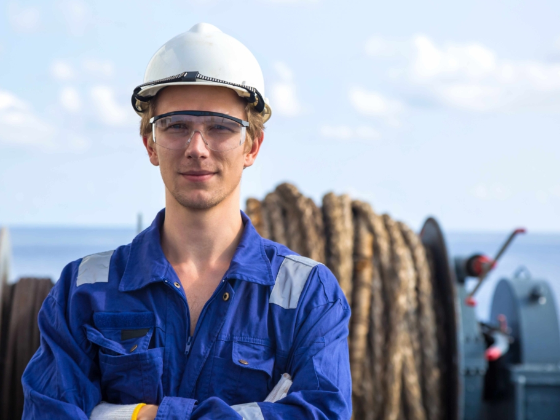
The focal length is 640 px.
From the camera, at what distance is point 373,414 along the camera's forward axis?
3718 mm

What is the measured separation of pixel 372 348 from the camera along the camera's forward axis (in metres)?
3.73

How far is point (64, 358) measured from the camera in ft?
6.35

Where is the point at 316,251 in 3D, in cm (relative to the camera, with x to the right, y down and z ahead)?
(21, 24, 369)

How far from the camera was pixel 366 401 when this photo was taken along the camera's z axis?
370 centimetres

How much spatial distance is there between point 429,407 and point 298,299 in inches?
86.6

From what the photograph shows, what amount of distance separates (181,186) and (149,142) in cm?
29

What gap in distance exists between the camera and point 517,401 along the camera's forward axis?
387 cm

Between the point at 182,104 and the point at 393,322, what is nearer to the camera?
the point at 182,104

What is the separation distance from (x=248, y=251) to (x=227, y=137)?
383 mm

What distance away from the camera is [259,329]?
6.49 ft

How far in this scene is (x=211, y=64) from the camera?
209cm

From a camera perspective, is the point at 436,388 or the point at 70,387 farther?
the point at 436,388

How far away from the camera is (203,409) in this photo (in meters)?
1.82

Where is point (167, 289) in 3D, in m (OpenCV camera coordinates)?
(-0.36, 0.26, 2.05)

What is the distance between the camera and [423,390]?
387 cm

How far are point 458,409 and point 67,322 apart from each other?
8.52 ft

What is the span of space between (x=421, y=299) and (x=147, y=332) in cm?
230

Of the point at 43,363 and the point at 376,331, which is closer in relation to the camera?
the point at 43,363

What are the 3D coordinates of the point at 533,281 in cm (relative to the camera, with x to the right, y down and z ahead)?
(171, 48, 425)

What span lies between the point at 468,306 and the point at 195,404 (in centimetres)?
258
